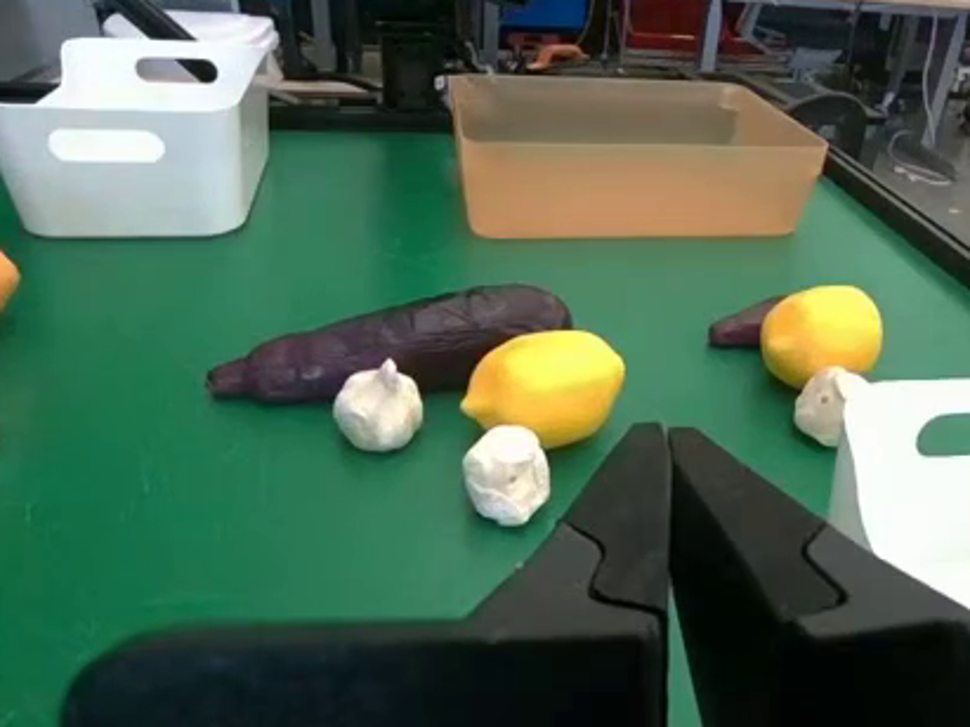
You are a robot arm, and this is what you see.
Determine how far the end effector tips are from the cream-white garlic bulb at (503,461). 17.6 cm.
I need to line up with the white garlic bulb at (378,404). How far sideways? Left by 9.8 cm.
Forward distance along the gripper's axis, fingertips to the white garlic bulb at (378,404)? 18.0 cm.
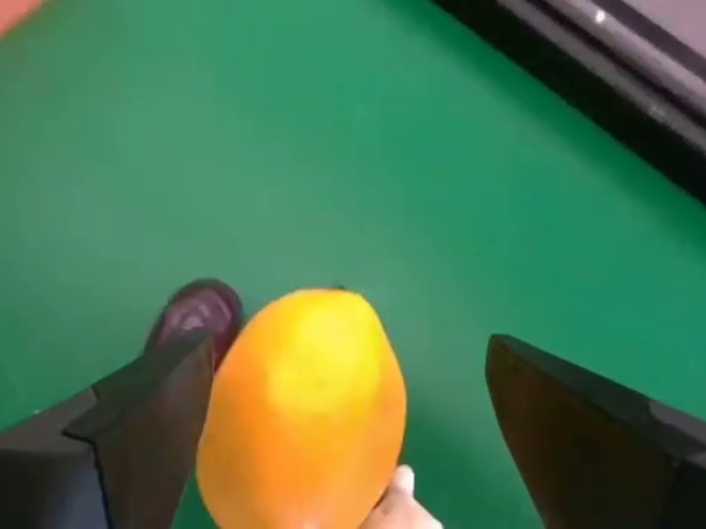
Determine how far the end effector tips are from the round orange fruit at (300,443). 2.4 cm.
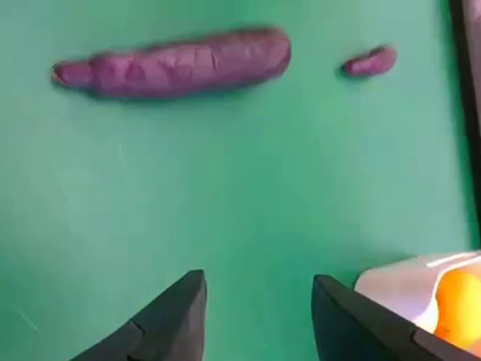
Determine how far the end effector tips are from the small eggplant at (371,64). 31.8 cm.
